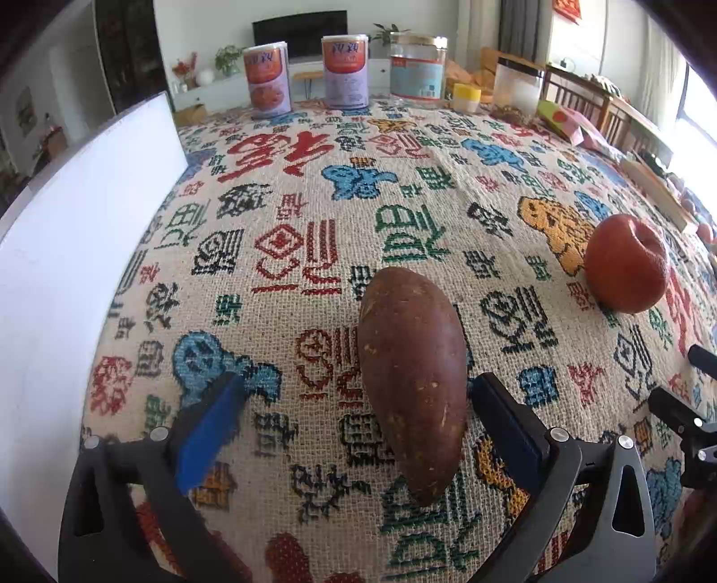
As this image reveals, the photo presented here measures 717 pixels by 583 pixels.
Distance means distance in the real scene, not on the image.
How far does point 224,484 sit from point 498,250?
0.192m

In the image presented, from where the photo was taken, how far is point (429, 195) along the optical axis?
19.1 cm

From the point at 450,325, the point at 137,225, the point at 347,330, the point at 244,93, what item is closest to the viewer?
the point at 450,325

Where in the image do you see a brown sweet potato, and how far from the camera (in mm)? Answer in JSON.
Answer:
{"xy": [412, 377], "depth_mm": 79}

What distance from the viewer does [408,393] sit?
78 millimetres

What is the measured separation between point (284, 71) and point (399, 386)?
0.412m

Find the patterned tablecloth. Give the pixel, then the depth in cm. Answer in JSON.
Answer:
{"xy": [314, 215], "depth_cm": 17.8}

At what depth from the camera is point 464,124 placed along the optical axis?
30.2 centimetres

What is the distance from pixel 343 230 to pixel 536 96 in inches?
17.56

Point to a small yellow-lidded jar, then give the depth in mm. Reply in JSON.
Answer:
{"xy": [466, 97], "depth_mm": 321}

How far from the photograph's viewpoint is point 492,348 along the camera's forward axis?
0.118m

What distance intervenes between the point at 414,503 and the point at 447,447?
0.033 m

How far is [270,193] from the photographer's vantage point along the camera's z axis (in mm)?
197

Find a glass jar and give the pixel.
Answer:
(417, 72)

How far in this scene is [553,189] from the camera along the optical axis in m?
0.212

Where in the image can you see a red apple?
[625, 265]

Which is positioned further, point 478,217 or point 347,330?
point 478,217

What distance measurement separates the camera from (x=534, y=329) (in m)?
0.122

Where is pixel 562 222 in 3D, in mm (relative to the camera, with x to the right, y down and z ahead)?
(173, -62, 178)

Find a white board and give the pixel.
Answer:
[67,269]

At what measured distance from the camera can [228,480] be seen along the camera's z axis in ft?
0.281

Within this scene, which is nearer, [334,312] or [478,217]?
[334,312]

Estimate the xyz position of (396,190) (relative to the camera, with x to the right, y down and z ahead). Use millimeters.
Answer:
(32, -80, 196)
